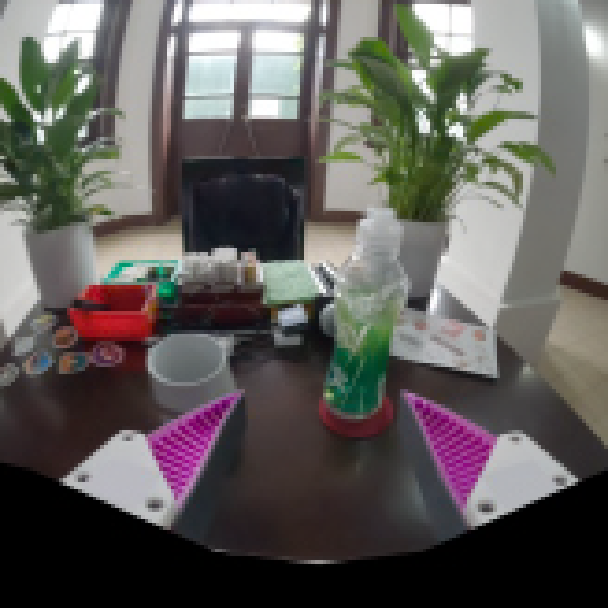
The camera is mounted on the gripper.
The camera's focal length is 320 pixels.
how far the translucent cup at <187, 372> from the surface at <417, 31>
Reply in plain English.
The distance from the translucent cup at <187, 372> to the surface at <417, 31> is 0.662 metres.

Going by depth from the camera, is the translucent cup at <187, 372> the nearer one relative to the dark table at <313, 494>? Answer yes or no.
no

Compare the depth of the surface at <291, 365> and the surface at <520, 265>. Which is farther? Reply in plain English.
Of the surface at <291, 365> and the surface at <520, 265>, the one with the larger depth is the surface at <520, 265>.

Work out how far the surface at <550, 194> is from the camera's viewpoint. Reply in plain English.
The z-distance from the camera to the surface at <550, 194> is 0.849 metres.

Which one is less deep in the scene, the surface at <417, 31> or the surface at <420, 413>? Reply in plain English.
Between the surface at <420, 413> and the surface at <417, 31>, the nearer to the camera turns out to be the surface at <420, 413>.

Check which of the surface at <509, 443> and the surface at <565, 350> is farther from the camera. Reply in plain English.
Of the surface at <509, 443> and the surface at <565, 350>, the more distant from the viewpoint is the surface at <565, 350>.

